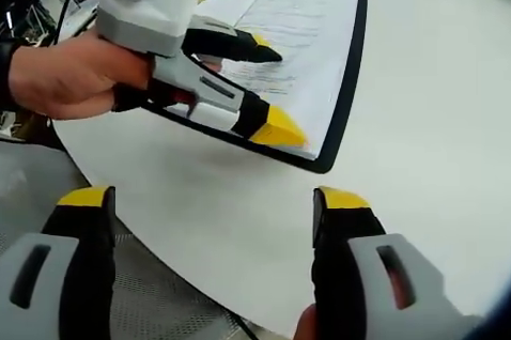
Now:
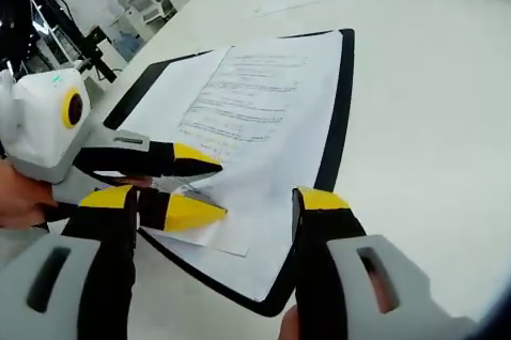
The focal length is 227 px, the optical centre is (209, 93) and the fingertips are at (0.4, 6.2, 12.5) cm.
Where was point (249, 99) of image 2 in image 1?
[284, 24]
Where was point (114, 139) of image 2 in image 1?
[206, 23]
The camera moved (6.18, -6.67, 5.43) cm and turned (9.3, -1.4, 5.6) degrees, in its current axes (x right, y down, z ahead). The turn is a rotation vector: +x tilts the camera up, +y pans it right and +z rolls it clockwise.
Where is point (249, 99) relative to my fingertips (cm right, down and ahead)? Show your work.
In image 1: (284, 24)
Lens distortion: too large to triangulate
Depth ≈ 25.8 cm
Right of the camera = (x − centre x) × depth ÷ focal length = (249 − 209) × 25.8 ÷ 227 = 4.5 cm
Down from the camera = (y − centre y) × depth ÷ focal length = (99 − 93) × 25.8 ÷ 227 = 0.7 cm
From the fingertips = (right, down, depth) − fingertips = (4.5, 0.7, 25.8) − (0.4, 6.2, 12.5) = (4.1, -5.5, 13.3) cm
If I closed now, would that point be between the fingertips? no
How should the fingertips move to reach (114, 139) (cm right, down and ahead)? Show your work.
In image 1: (206, 23)
Lens distortion: too large to triangulate
Depth ≈ 19.2 cm
Right of the camera ≈ -8.7 cm
Down from the camera ≈ 4.2 cm
From the fingertips = (right, down, depth) − fingertips = (-8.7, 4.2, 19.2) − (0.4, 6.2, 12.5) = (-9.1, -2.0, 6.7) cm
If I closed now, would that point be between the fingertips? no
